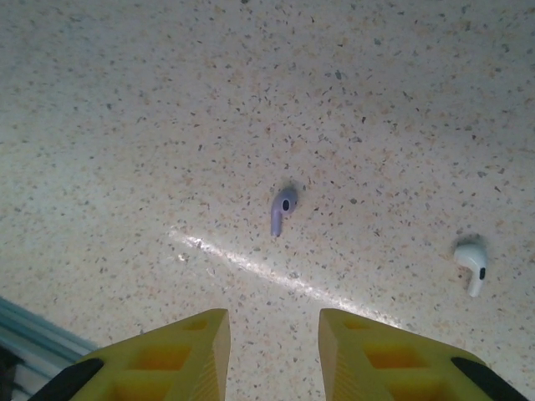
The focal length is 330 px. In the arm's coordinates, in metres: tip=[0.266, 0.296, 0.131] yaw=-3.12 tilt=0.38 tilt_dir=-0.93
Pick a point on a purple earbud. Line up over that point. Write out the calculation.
Purple earbud: at (285, 202)
Spot straight below the gripper: (314, 229)
Gap right in the picture ≈ -0.017 m
Gap up in the picture ≈ 0.019 m
Picture right, in the arm's axes = (cos(yaw), sin(yaw)) = (cos(-3.12), sin(-3.12)) = (-1.000, -0.022)
Picture up, in the arm's axes = (-sin(yaw), cos(yaw)) = (0.022, -1.000)
Move = gap right × picture right + gap up × picture up = -0.017 × (-1.000, -0.022) + 0.019 × (0.022, -1.000) = (0.017, -0.019) m
Target = tip + move = (0.266, 0.296) + (0.017, -0.019) = (0.283, 0.277) m
Length of the move = √(0.017² + (-0.019)²) = 0.025 m
Lined up before the move (within 0.02 m)? 0.025 ≥ 0.02, so no
